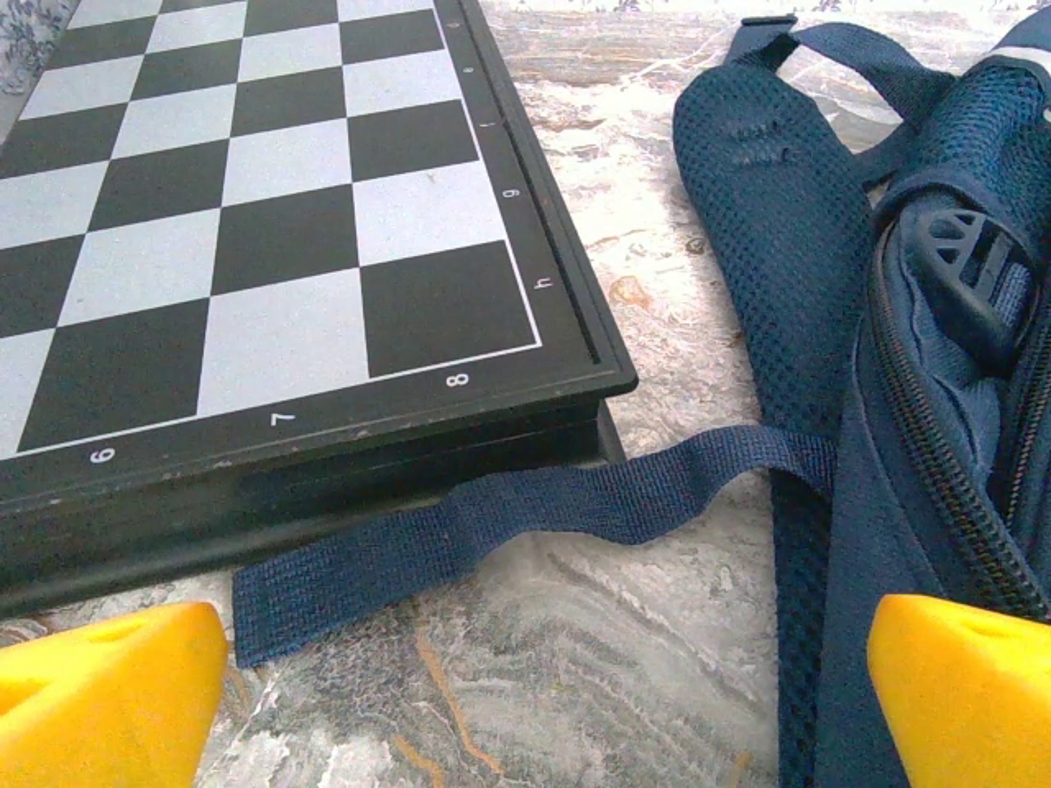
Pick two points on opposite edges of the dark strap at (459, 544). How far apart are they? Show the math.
Real size ≈ 15.2 cm
Opposite edges: (233, 610), (821, 440)
Size in the image = √((821 − 233)² + (610 − 440)²) = 612 px
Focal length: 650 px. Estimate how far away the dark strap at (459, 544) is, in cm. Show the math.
Distance = focal length × real size ÷ size in the image = 650 × 15.2 ÷ 612 = 16.1 cm
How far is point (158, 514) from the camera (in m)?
0.147
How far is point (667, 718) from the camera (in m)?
0.139
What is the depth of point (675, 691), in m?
0.142
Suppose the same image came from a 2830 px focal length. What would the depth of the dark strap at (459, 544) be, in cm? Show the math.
Distance = focal length × real size ÷ size in the image = 2830 × 15.2 ÷ 612 = 70.3 cm
